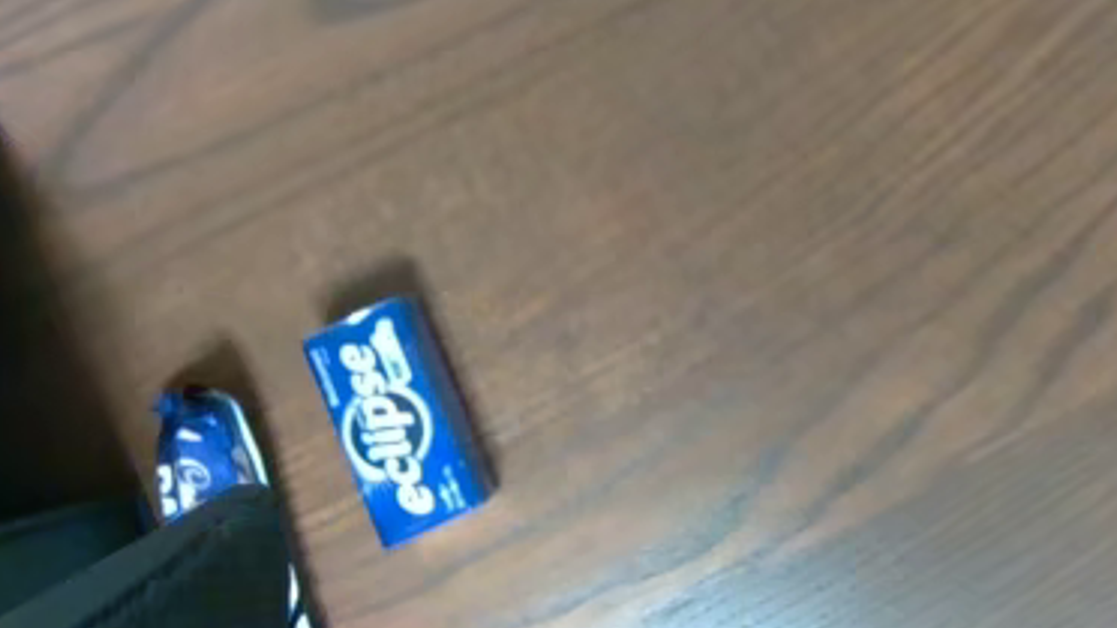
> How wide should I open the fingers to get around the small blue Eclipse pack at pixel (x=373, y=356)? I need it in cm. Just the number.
4.2
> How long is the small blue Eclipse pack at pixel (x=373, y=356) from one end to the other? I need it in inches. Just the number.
3.0
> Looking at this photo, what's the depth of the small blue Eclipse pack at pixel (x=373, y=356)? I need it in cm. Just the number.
33.3
